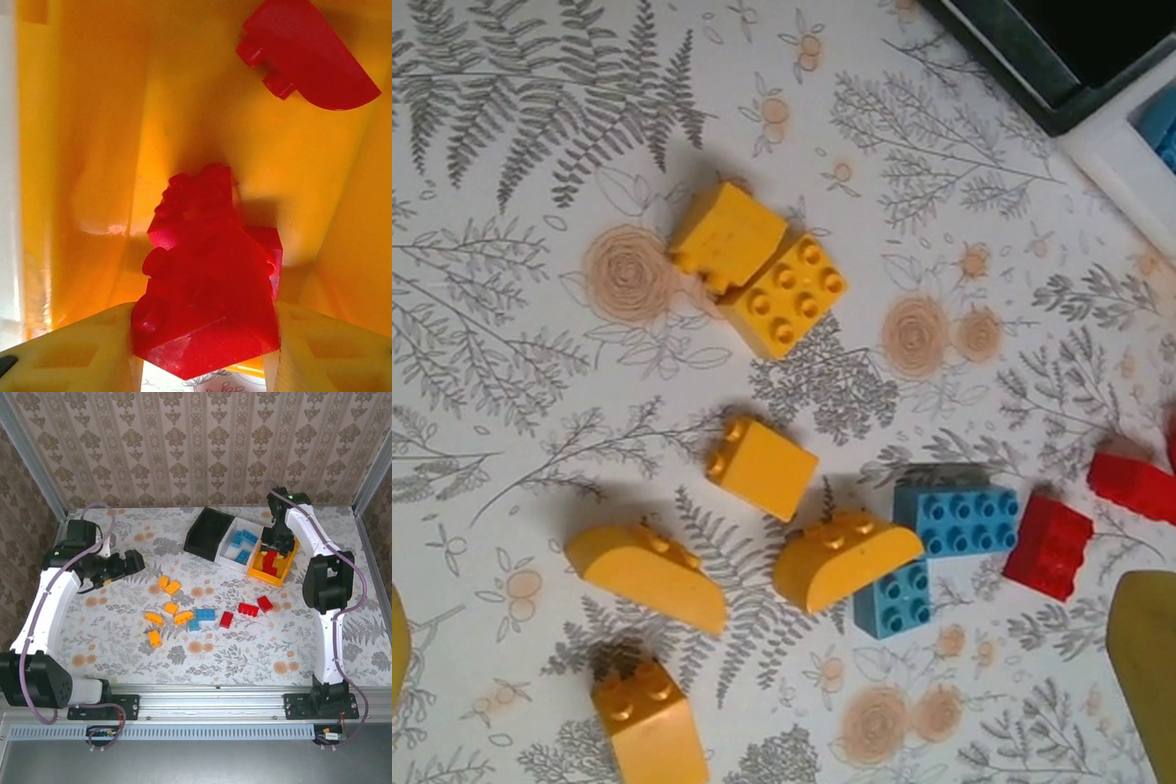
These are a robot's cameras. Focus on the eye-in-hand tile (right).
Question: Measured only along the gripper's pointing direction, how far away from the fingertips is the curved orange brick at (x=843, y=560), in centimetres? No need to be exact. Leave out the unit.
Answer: 16

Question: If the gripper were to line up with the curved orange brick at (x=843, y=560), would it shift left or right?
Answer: right

